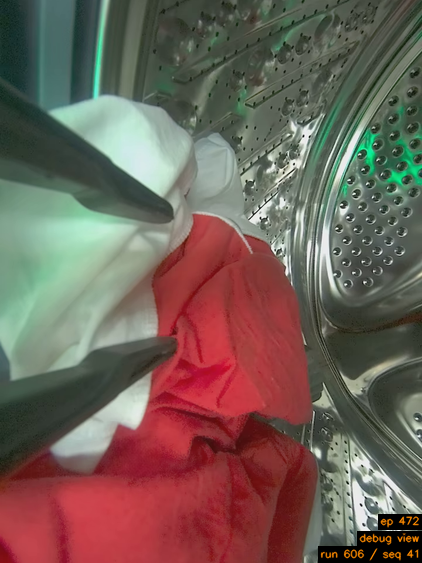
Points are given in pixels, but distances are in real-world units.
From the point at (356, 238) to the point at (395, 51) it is 0.18 m.
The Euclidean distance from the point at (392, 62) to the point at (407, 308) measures 0.24 m.
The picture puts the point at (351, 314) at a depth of 0.34 m.
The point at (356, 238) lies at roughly 0.33 m from the camera.
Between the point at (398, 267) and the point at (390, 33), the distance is 0.22 m.
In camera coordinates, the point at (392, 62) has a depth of 0.28 m.
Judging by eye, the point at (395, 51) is 0.28 m from the camera.
